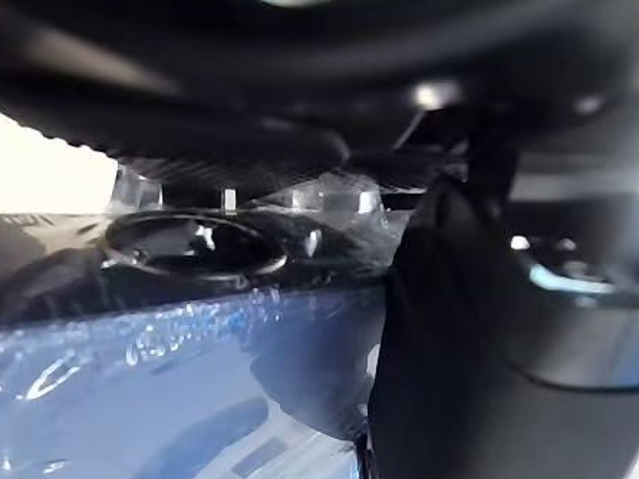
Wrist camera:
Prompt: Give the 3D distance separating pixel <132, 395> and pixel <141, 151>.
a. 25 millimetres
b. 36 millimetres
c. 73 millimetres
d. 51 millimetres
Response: b

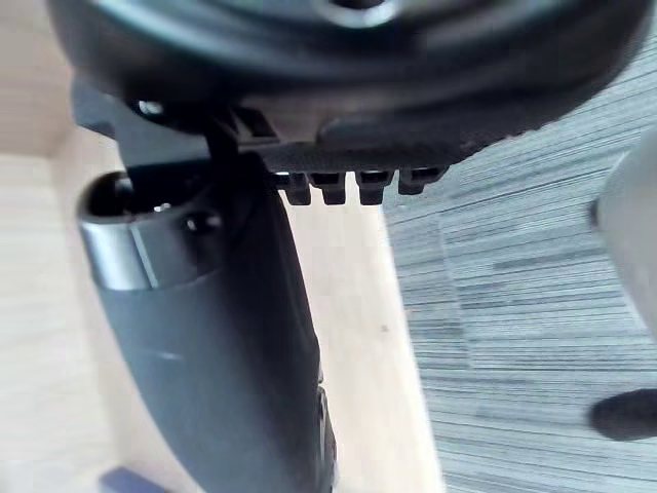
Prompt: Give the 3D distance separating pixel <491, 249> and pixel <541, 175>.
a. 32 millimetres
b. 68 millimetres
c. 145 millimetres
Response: c

